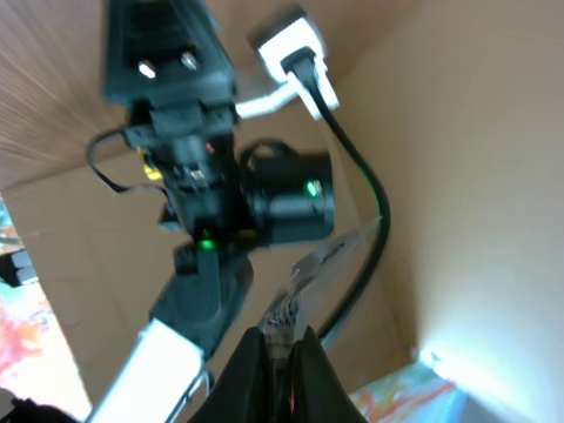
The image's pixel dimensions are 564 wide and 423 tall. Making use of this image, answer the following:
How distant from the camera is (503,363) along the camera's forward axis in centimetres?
68.3

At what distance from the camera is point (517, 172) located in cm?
49.7

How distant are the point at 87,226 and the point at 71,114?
39.6cm

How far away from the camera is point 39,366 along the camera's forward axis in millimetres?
1905

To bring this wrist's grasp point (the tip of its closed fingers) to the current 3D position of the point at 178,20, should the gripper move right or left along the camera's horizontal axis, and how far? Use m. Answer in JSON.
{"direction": "left", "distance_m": 0.048}

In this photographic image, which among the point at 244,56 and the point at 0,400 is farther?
the point at 244,56

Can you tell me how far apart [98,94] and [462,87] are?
494mm

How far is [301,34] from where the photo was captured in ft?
0.764

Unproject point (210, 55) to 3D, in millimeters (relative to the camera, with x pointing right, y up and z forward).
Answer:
(-35, 77, 188)

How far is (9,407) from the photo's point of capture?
34.7 centimetres

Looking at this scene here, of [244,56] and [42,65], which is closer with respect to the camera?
[42,65]

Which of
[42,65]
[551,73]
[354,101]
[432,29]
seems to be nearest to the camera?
[42,65]

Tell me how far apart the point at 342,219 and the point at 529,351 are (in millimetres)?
495

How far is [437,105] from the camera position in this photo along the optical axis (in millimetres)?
590

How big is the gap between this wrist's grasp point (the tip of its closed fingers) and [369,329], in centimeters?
99.8

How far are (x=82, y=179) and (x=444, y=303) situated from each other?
83.2cm

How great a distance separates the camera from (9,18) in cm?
29.4

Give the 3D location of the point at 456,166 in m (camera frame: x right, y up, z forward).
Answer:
(0.276, 0.072, 0.602)

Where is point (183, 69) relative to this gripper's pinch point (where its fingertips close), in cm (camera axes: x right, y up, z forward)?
(-4.8, 10.5, 9.5)

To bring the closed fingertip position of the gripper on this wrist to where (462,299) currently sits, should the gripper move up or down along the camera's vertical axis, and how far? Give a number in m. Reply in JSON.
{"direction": "down", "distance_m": 0.134}

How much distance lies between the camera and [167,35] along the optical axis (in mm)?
184

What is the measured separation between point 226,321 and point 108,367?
28.82 inches

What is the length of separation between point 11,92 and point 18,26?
0.130 meters

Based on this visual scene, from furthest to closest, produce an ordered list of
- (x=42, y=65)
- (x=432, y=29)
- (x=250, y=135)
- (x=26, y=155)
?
(x=250, y=135) > (x=26, y=155) > (x=432, y=29) > (x=42, y=65)

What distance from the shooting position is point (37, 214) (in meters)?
0.834

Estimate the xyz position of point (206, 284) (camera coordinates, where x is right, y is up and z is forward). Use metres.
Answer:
(-0.053, -0.051, 0.266)

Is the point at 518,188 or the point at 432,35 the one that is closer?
the point at 518,188
